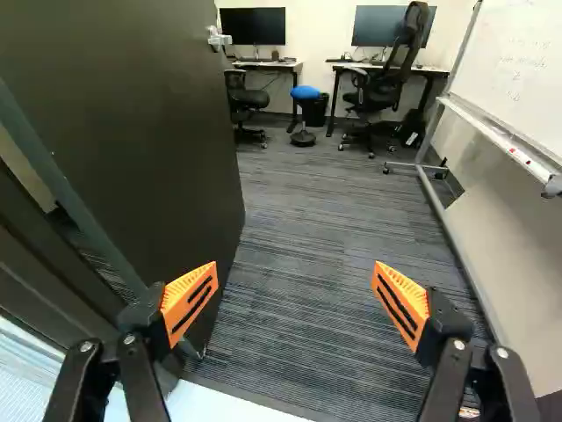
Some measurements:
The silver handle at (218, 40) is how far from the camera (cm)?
75.9 cm
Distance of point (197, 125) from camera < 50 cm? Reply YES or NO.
NO
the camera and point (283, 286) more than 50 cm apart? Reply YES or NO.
YES
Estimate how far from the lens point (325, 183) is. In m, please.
1.884 m
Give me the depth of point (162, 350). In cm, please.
11.7 cm
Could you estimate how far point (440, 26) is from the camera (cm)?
227.1 cm
